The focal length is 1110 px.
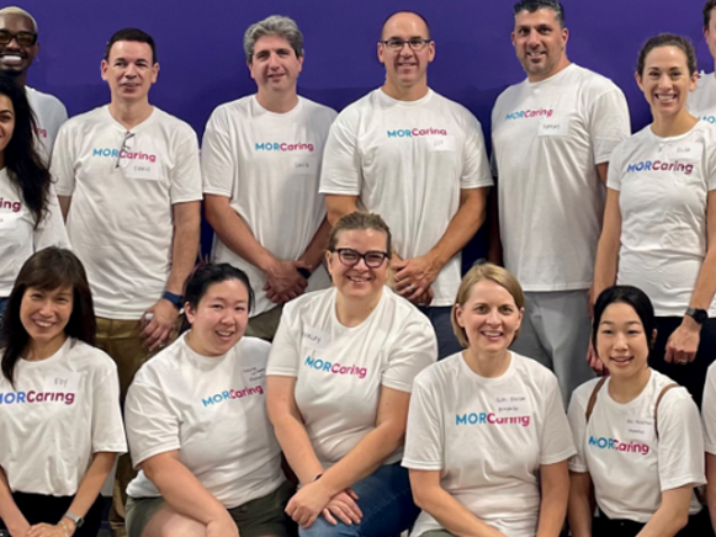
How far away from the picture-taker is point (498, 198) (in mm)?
4217

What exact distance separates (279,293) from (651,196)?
4.73 ft

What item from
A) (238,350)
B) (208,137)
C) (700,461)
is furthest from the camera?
(208,137)

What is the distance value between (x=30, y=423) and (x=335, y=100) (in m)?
2.01

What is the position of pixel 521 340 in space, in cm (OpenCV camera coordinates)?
(61, 27, 411)

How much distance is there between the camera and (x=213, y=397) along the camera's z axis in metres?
3.58

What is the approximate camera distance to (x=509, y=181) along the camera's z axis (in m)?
4.11

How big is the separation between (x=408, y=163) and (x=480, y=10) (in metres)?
0.91

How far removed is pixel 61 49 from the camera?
4.94 m

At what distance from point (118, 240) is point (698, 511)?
2281 millimetres

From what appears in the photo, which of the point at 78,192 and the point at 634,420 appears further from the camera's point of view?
the point at 78,192

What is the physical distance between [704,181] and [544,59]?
848mm

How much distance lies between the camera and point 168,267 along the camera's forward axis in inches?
168

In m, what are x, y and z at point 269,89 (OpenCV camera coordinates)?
(-0.34, -0.69, 4.34)

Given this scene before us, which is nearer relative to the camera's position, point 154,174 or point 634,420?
point 634,420

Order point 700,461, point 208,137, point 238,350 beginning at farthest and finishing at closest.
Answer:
point 208,137 → point 238,350 → point 700,461

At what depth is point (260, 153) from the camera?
430 cm

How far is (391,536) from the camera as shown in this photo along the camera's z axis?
356cm

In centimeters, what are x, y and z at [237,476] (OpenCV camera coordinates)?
(-39, 67, 359)

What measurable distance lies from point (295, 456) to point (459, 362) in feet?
1.98

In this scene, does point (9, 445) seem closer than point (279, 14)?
Yes

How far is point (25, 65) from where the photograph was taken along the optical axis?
4.71 metres

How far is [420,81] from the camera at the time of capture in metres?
4.24
